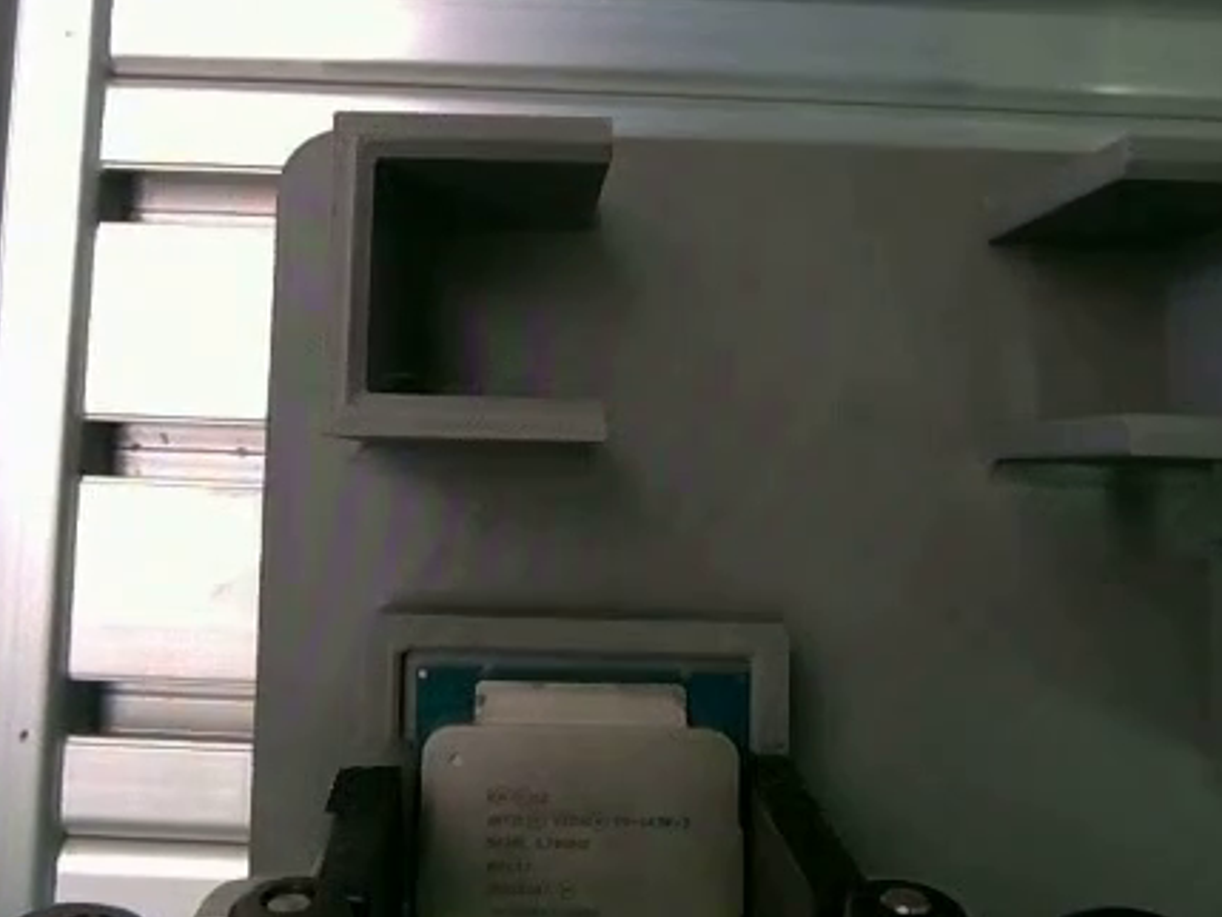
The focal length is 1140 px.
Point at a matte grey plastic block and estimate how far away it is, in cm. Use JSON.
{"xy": [1209, 283], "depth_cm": 15.9}
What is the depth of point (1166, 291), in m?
0.169
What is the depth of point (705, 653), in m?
0.156
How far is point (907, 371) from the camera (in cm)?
17.0
